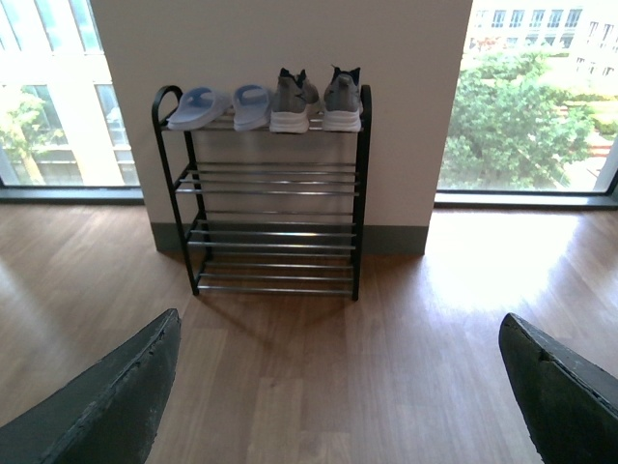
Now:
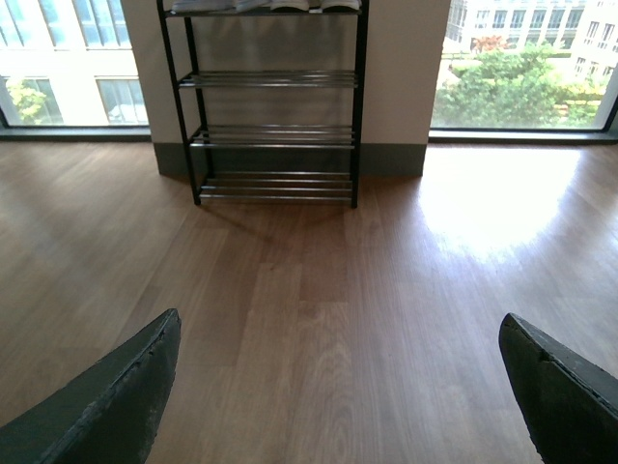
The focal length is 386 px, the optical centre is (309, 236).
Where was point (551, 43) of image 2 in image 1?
[550, 43]
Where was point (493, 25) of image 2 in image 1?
[493, 25]
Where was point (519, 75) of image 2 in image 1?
[519, 76]
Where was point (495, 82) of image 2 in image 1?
[495, 84]
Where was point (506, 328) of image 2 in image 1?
on the gripper
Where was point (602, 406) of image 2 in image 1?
on the gripper
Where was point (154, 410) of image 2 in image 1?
on the gripper
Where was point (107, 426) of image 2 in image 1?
on the gripper
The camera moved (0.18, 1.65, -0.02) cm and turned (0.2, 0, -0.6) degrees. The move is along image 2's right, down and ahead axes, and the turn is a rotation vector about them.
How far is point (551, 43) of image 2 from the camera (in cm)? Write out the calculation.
In image 1: (550, 43)
Lens distortion: small
With the camera's turn undone = (550, 43) rotated by (-0.2, 0, 0.6) degrees = (552, 47)
Disparity in y = 47 − 43 = 4 px, too small to triangulate
Depth by eye ≈ 147.3 cm
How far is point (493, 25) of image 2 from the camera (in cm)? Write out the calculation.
In image 1: (493, 25)
Lens distortion: small
With the camera's turn undone = (493, 25) rotated by (-0.2, 0, 0.6) degrees = (495, 29)
Disparity in y = 29 − 25 = 4 px, too small to triangulate
Depth by eye ≈ 145.4 cm
